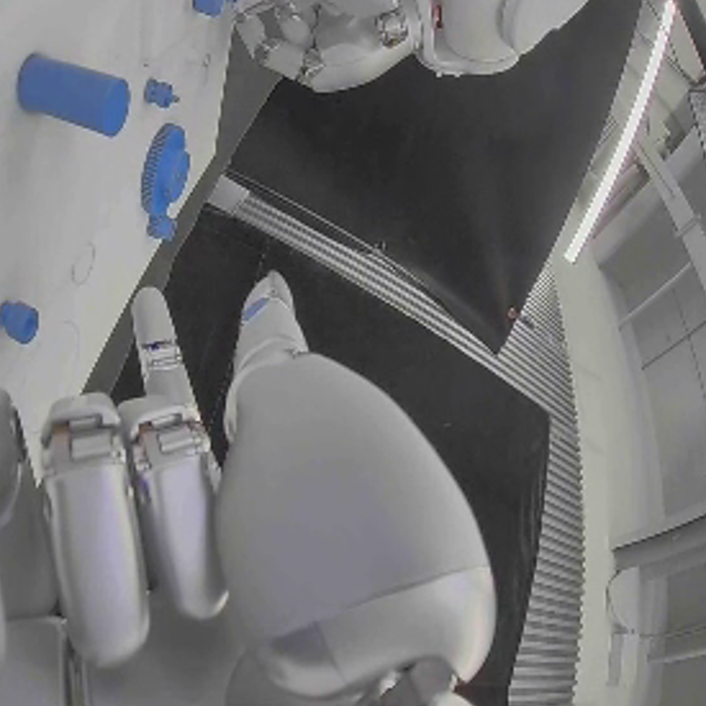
The camera sees the blue gear at pixel (x=165, y=178) at a depth of 21.9 cm.
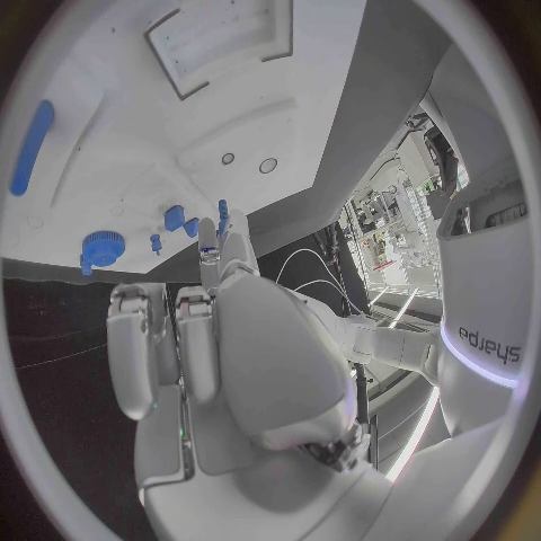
The camera sees the surface at (x=260, y=213) at a depth of 29.2 cm.
